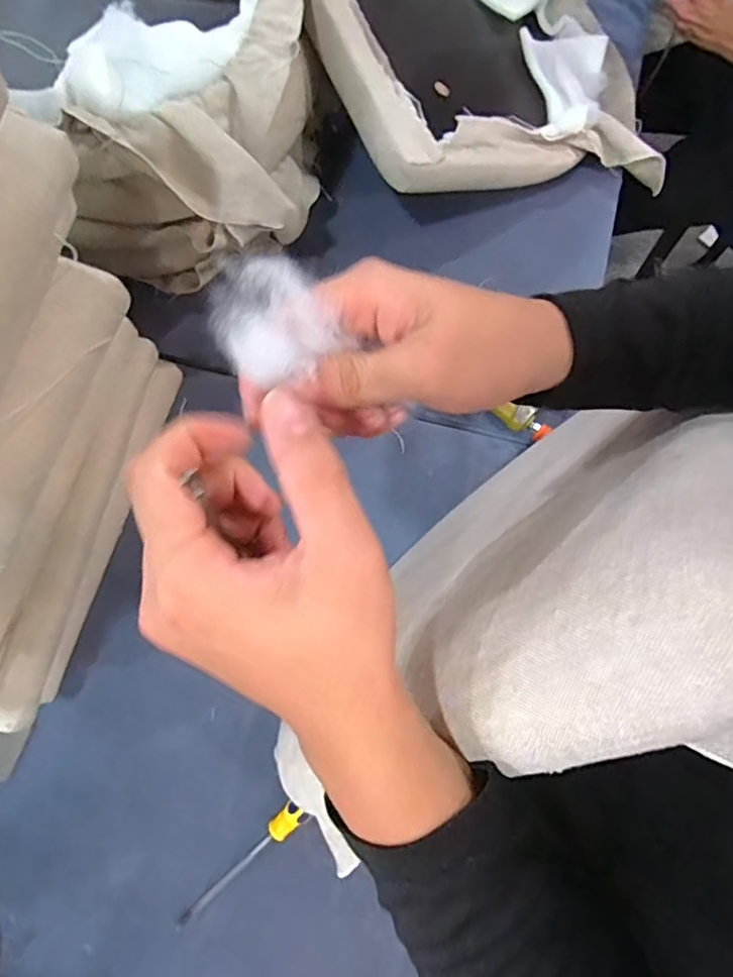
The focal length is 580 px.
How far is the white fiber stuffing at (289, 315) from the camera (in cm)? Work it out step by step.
Opposite edges: (230, 260), (308, 376)
Real size ≈ 5.6 cm
Size in the image = √((308 - 230)² + (376 - 260)²) = 140 px
Distance = focal length · real size / size in the image = 580 · 5.6 / 140 = 23.2 cm
